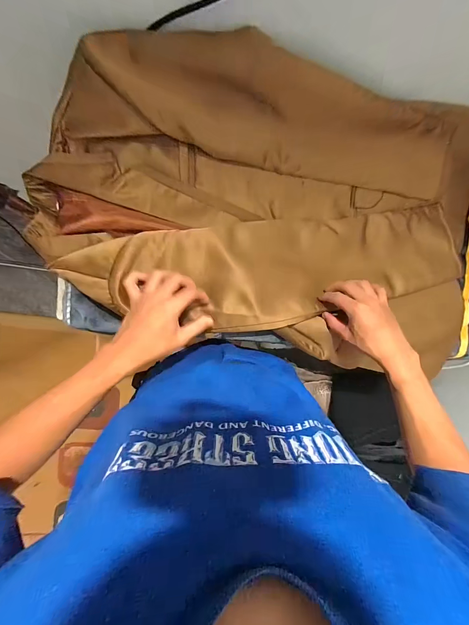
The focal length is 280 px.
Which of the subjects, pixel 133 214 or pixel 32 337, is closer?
pixel 133 214

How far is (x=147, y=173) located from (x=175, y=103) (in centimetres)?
9.8

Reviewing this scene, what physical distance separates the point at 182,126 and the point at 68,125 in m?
0.159

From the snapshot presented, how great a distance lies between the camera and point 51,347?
135.7cm

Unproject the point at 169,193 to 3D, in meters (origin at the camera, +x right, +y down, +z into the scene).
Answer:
(-0.098, -0.180, 0.462)

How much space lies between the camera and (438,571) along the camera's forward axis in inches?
6.40

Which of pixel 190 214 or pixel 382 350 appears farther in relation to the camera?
pixel 190 214

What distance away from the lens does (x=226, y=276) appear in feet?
1.398

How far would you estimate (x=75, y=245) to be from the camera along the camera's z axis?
0.442 metres

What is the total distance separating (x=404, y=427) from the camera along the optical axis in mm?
356

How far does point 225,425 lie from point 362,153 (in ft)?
1.591

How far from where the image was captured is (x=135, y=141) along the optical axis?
46.0cm

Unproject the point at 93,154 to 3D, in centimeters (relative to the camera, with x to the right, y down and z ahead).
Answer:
(-20.5, -22.9, 45.4)

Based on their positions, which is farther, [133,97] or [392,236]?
[392,236]

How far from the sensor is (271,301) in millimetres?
439

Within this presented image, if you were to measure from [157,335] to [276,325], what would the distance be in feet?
0.596

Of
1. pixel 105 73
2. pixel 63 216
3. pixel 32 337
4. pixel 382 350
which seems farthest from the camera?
pixel 32 337

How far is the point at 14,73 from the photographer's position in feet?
1.461

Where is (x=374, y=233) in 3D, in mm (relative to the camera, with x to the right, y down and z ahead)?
(238, -131, 475)

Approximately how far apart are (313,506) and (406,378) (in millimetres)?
248

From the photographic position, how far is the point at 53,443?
1.075 feet

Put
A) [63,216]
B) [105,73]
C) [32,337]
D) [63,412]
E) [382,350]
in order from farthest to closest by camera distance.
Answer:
[32,337] > [63,216] > [105,73] > [382,350] > [63,412]

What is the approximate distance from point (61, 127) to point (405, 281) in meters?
0.581
